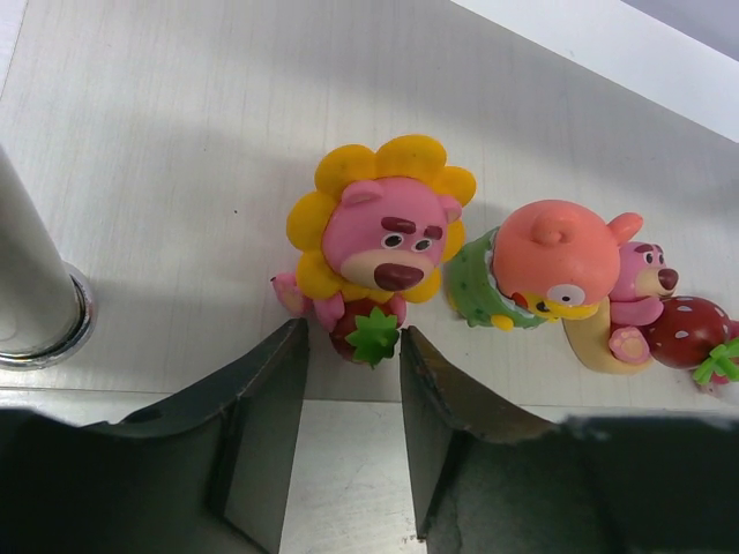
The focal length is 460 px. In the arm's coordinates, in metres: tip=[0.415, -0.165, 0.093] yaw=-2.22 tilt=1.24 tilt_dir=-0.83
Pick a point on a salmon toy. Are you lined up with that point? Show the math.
Salmon toy: pixel (545, 266)
Going straight down, the gripper lands at: (351, 334)
Error right in the picture: about 0.045 m
Error up in the picture: about 0.019 m
Picture right, in the arm's axes = (cos(yaw), sin(yaw)) = (cos(-2.22), sin(-2.22)) = (-0.605, -0.797)
Picture up, in the arm's axes = (-sin(yaw), cos(yaw)) = (0.797, -0.605)
Move = error right * picture right + error up * picture up = 0.045 * (-0.605, -0.797) + 0.019 * (0.797, -0.605) = (-0.012, -0.047) m
Goal = tip + move = (0.415, -0.165) + (-0.012, -0.047) = (0.403, -0.212) m
Distance to move = sqrt((-0.012)^2 + (-0.047)^2) = 0.049 m
Lined up (within 0.02 m)? 0.049 >= 0.02, so no
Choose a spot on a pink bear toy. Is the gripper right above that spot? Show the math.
Pink bear toy: pixel (644, 282)
Going straight down, the gripper lands at: (351, 334)
Error right in the picture: about 0.125 m
Error up in the picture: about 0.031 m
Picture right, in the arm's axes = (cos(yaw), sin(yaw)) = (cos(-2.22), sin(-2.22)) = (-0.605, -0.797)
Picture up, in the arm's axes = (-sin(yaw), cos(yaw)) = (0.797, -0.605)
Move = error right * picture right + error up * picture up = 0.125 * (-0.605, -0.797) + 0.031 * (0.797, -0.605) = (-0.051, -0.118) m
Goal = tip + move = (0.415, -0.165) + (-0.051, -0.118) = (0.364, -0.283) m
Distance to move = sqrt((-0.051)^2 + (-0.118)^2) = 0.129 m
Lined up (within 0.02 m)? 0.129 >= 0.02, so no
